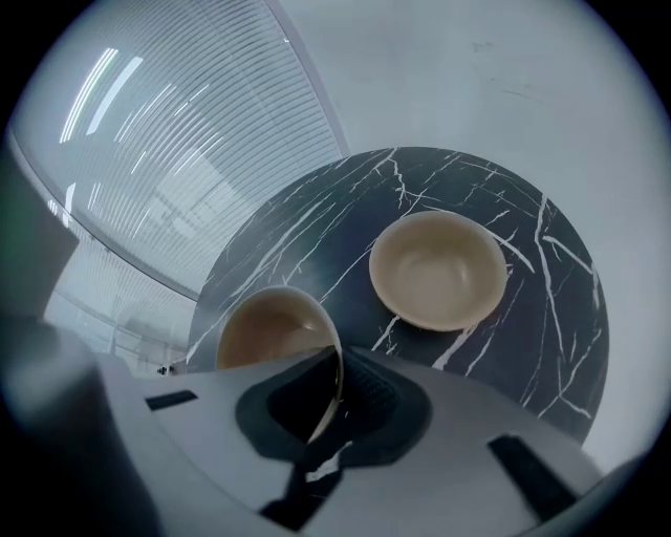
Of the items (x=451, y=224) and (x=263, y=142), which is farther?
(x=263, y=142)

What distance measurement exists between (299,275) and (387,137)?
583mm

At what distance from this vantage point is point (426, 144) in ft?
1.616

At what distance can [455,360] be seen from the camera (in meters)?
0.116

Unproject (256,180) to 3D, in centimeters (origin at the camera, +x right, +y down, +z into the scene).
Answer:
(-29.6, -32.1, 50.1)

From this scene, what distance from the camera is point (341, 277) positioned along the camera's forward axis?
0.214 m

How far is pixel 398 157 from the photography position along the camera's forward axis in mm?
335

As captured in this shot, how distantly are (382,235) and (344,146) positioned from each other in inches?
19.73

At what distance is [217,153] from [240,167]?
3.66 inches

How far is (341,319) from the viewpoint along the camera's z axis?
182 millimetres

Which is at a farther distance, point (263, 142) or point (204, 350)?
point (263, 142)

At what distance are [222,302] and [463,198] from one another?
1.619 feet

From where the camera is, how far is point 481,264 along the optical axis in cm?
11.9

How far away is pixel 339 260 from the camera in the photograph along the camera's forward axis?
0.231 meters

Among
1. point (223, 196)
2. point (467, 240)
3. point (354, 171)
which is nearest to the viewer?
point (467, 240)

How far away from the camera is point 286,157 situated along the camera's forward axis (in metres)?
0.474

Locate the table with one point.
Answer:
(544, 316)

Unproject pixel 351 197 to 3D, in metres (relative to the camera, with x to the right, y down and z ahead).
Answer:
(0.030, -0.144, 0.306)
